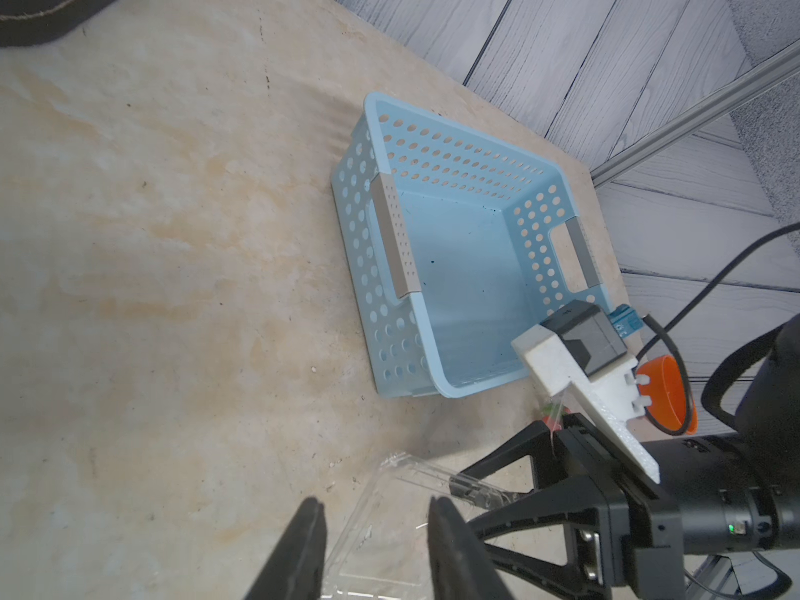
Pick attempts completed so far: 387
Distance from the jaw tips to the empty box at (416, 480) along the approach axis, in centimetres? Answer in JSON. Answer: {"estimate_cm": 11.9}
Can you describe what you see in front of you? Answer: A light blue basket with holes in its sides and grey handles sits on a beige, stained-looking surface, and it looks empty. A black robot arm with a gripper reaches in from the right, near a clear, see-through container at the bottom. Behind the basket there are whitish wood-look planks, and something bright orange is partly hidden by the arm.
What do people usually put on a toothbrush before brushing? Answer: Toothpaste
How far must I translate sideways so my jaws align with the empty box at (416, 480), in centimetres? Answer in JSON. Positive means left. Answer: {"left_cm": -4.2}
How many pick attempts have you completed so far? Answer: 387 pick attempts
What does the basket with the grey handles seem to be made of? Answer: It seems to be made of plastic.
